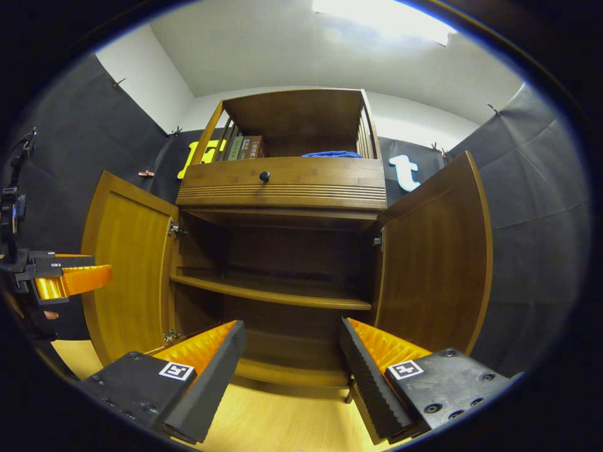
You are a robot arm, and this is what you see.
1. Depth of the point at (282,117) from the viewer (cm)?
75.2 centimetres.
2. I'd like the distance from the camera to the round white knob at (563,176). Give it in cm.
This photo doesn't show any round white knob.
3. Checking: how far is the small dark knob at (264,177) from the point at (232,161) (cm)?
13.1 centimetres.
